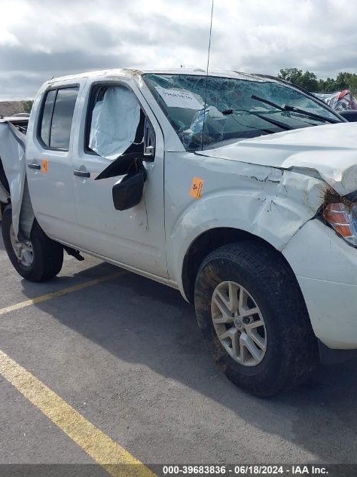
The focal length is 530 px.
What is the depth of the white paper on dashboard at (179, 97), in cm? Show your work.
Endpoints: (159, 95), (203, 102)
True size ≈ 31.1 cm
Size in pixels = √((203 - 159)² + (102 - 95)²) = 45 px
Depth = focal length · true size / size in pixels = 530 · 31.1 / 45 = 366.3 cm
